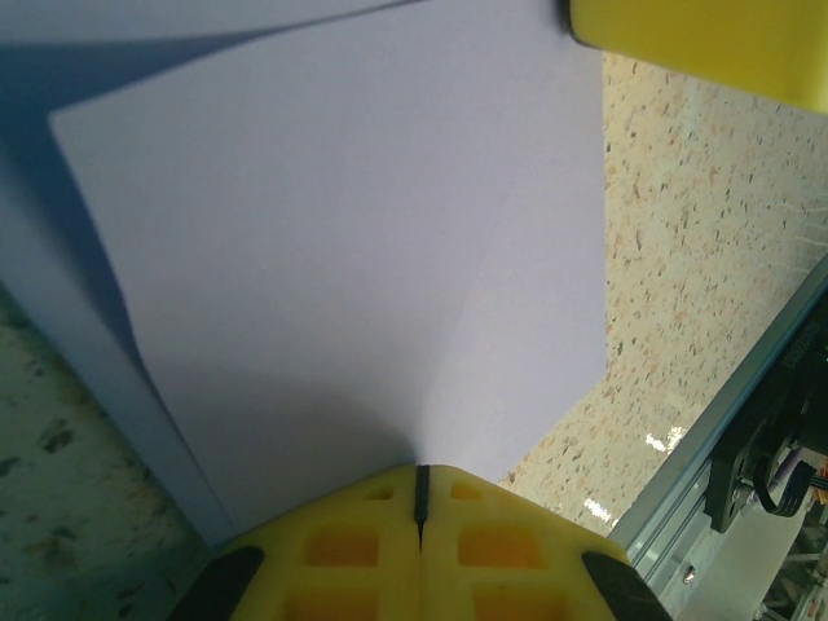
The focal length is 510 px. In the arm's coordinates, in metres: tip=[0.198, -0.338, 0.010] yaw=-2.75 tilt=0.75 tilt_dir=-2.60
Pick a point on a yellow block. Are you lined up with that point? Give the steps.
Yellow block: at (757, 45)
Spot straight below the gripper: (414, 490)
Error right in the picture ~ 0.032 m
Error up in the picture ~ 0.074 m
Picture right, in the arm's axes = (cos(yaw), sin(yaw)) = (cos(-2.75), sin(-2.75)) = (-0.924, -0.382)
Picture up, in the arm's axes = (-sin(yaw), cos(yaw)) = (0.382, -0.924)
Move = error right * picture right + error up * picture up = 0.032 * (-0.924, -0.382) + 0.074 * (0.382, -0.924) = (-0.001, -0.081) m
Goal = tip + move = (0.198, -0.338) + (-0.001, -0.081) = (0.197, -0.419) m
Length of the move = sqrt((-0.001)**2 + (-0.081)**2) = 0.081 m
Lined up (within 0.02 m)? 0.081 >= 0.02, so no
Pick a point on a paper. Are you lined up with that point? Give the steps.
Paper: at (346, 212)
Spot straight below the gripper: (414, 490)
Error right in the picture ~ -0.012 m
Error up in the picture ~ 0.054 m
Picture right, in the arm's axes = (cos(yaw), sin(yaw)) = (cos(-2.75), sin(-2.75)) = (-0.924, -0.382)
Picture up, in the arm's axes = (-sin(yaw), cos(yaw)) = (0.382, -0.924)
Move = error right * picture right + error up * picture up = -0.012 * (-0.924, -0.382) + 0.054 * (0.382, -0.924) = (0.032, -0.045) m
Goal = tip + move = (0.198, -0.338) + (0.032, -0.045) = (0.230, -0.383) m
Length of the move = sqrt(0.032**2 + (-0.045)**2) = 0.055 m
Lined up (within 0.02 m)? 0.055 >= 0.02, so no
